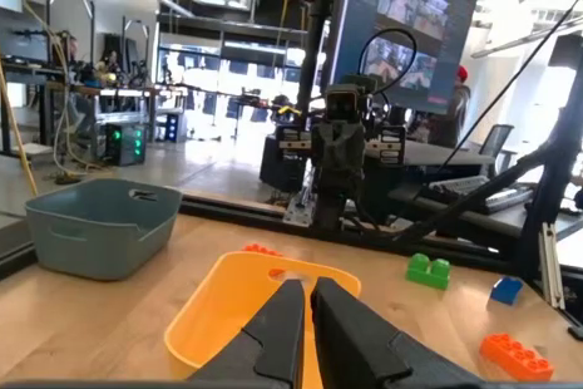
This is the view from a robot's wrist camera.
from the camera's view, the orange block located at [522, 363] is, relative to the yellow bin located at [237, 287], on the right.
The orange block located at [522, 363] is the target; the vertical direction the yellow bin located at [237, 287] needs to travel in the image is down.
